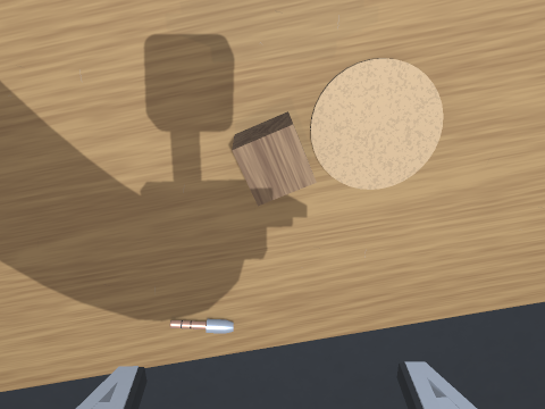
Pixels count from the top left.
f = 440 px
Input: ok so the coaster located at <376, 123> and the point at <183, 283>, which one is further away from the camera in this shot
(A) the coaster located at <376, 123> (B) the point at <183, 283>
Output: B
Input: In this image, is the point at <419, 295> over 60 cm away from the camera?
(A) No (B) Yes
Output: A
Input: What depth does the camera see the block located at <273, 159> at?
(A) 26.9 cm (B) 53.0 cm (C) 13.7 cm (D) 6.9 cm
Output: A
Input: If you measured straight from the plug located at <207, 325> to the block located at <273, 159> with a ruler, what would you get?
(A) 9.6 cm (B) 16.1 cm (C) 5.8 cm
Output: B
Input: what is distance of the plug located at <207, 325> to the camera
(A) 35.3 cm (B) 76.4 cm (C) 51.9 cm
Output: A
